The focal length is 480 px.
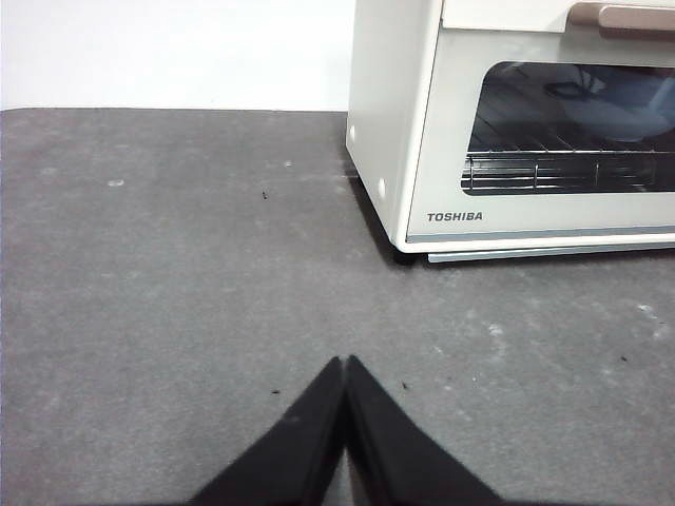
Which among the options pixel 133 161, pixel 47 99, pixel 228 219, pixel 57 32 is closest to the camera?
pixel 228 219

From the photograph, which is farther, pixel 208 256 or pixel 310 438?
pixel 208 256

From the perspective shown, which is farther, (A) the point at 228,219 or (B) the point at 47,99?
(B) the point at 47,99

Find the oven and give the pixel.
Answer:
[505, 127]

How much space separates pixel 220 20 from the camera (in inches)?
25.35

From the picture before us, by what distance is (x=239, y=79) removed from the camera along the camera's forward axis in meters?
0.688

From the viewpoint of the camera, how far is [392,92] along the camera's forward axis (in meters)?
0.335

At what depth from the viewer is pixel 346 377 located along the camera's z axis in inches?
4.21

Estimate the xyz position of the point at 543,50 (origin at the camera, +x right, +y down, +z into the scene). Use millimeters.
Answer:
(118, -121, 286)

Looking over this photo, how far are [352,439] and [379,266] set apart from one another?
0.281 metres

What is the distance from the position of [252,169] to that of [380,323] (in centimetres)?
27.9

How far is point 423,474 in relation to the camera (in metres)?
0.069

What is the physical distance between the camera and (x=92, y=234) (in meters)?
0.399

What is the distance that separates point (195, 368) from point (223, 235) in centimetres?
15.3

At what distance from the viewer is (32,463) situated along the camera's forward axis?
0.746ft

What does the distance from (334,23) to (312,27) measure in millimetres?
31

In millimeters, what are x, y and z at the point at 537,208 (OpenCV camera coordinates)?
(141, -33, 354)

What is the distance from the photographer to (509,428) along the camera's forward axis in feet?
0.855
